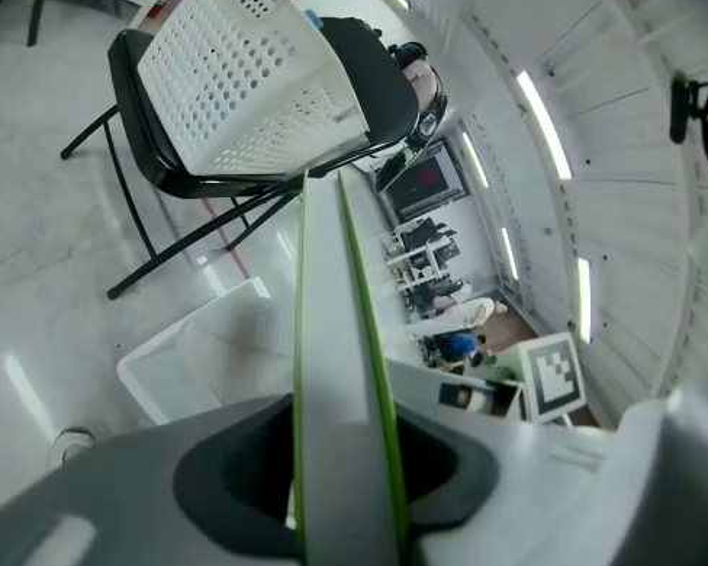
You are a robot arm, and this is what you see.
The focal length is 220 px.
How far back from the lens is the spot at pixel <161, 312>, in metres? 0.437 metres
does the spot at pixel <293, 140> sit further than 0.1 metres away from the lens yep
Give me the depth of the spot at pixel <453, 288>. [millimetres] 3626 millimetres
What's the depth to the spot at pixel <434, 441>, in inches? 2.5 inches
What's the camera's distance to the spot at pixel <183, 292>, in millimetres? 517 millimetres
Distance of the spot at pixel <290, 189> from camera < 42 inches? yep
